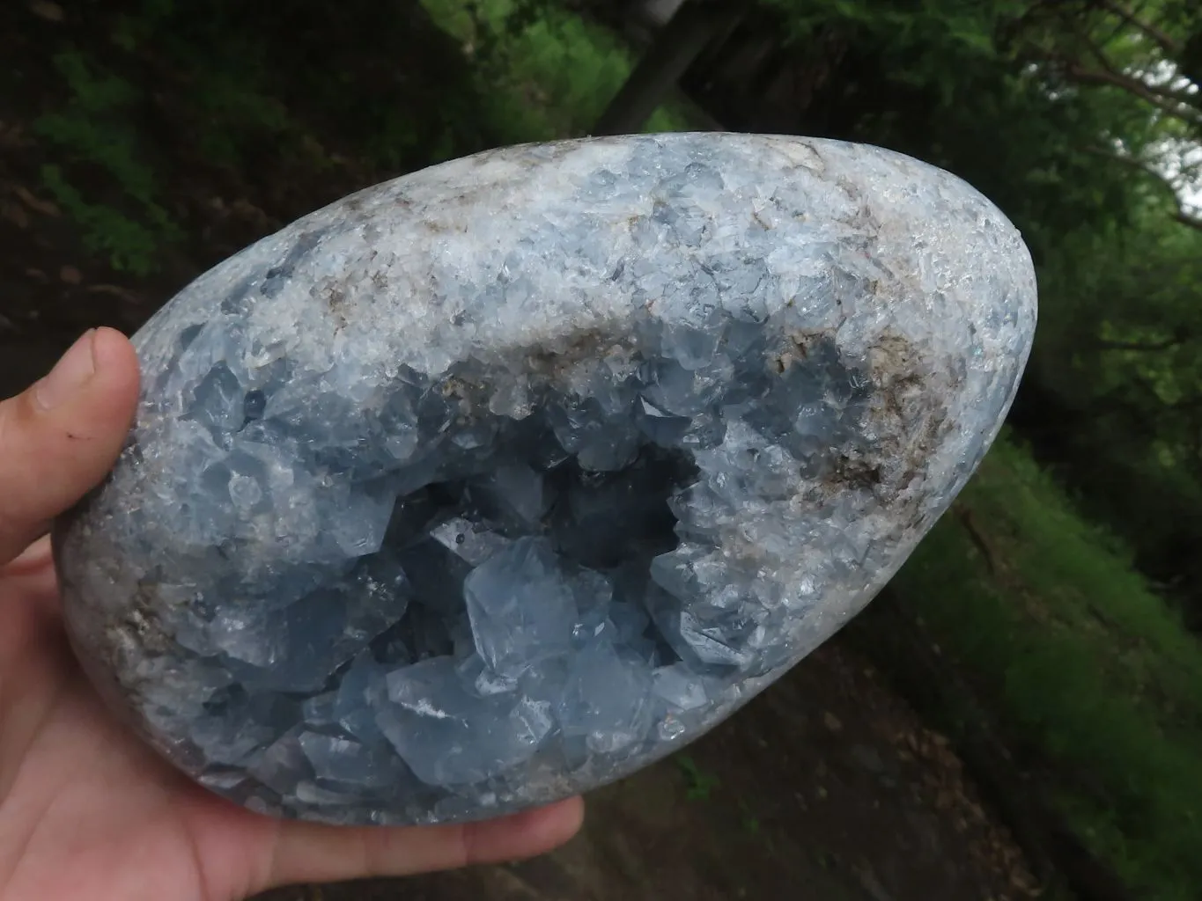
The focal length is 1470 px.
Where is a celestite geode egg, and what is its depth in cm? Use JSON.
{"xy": [539, 465], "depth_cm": 22.9}
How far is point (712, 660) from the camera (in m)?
0.231
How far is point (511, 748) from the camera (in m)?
0.226
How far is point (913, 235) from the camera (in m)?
0.224
